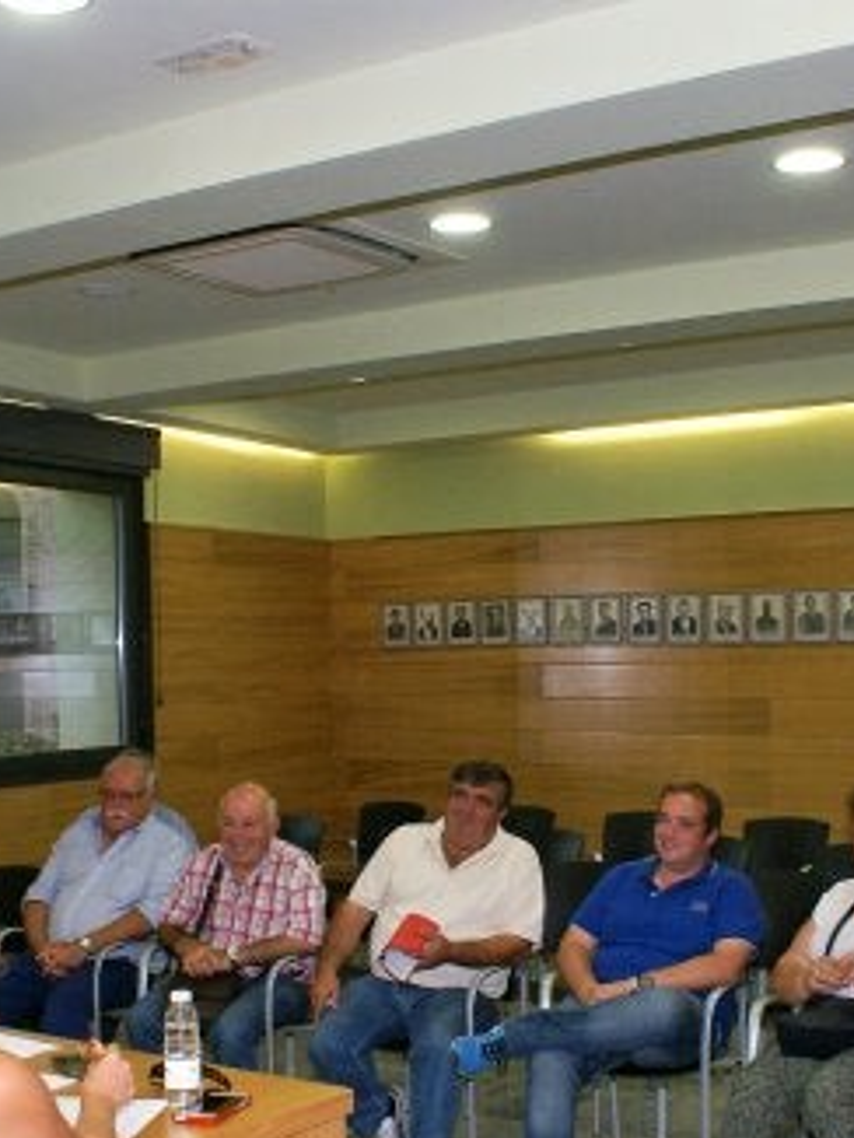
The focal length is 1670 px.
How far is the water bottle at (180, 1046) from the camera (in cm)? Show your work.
Opposite edges: (182, 988), (182, 1117)
Physical size: about 22.2 cm
Size in pixels = 1117 - 988 = 129 px
Distance from the camera = focal length * physical size / size in pixels = 1670 * 22.2 / 129 = 287.4 cm
